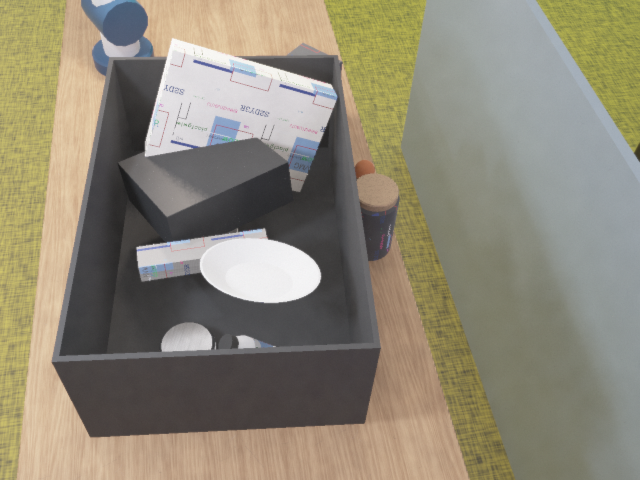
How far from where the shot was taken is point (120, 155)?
124.9 cm

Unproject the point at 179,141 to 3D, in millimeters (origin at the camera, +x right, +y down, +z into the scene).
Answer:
(-234, -164, 1165)

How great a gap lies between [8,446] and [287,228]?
3.021 feet

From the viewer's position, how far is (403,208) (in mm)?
2174

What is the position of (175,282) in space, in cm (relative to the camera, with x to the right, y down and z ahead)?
(-24.5, 7.2, 118.6)

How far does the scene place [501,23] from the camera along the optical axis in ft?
4.79

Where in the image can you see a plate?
(260, 270)

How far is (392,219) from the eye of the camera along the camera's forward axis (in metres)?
1.16

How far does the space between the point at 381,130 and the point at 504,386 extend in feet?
3.48

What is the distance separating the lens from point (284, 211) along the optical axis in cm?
129.8

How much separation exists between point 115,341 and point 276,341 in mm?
255

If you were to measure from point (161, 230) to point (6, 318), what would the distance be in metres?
0.98

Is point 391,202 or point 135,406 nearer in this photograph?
point 135,406

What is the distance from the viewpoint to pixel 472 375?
71.44 inches

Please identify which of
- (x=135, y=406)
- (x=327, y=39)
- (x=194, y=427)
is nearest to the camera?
(x=135, y=406)

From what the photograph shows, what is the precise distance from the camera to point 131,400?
932 millimetres

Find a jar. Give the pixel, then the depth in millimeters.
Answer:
(378, 212), 1136 millimeters

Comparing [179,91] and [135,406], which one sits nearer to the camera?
[135,406]

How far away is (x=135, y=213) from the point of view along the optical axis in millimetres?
1280
